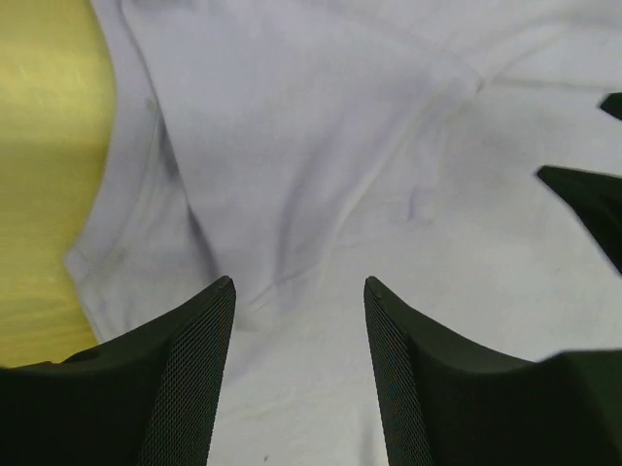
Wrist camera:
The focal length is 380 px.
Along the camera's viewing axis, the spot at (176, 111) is nineteen centimetres out.
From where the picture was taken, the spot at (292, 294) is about twenty-five centimetres away.
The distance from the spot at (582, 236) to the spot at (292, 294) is thirty-one centimetres.
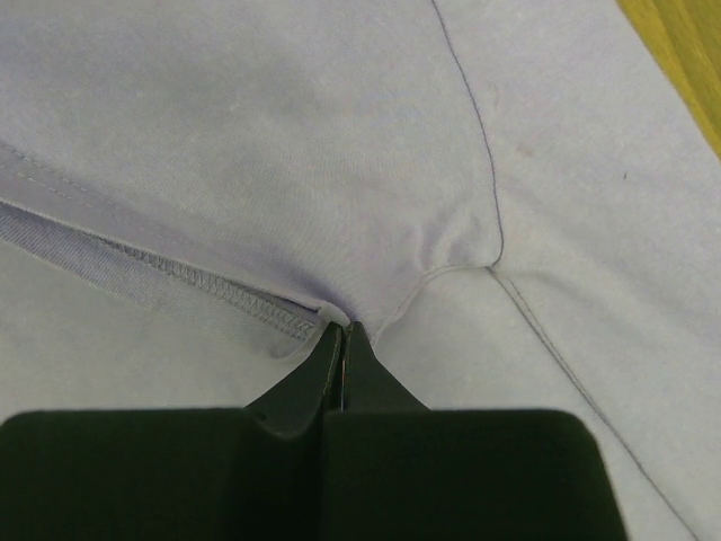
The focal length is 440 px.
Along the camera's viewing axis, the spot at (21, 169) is fifteen centimetres out.
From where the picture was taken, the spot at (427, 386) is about eighteen centimetres away.
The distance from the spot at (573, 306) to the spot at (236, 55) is sixteen centimetres.
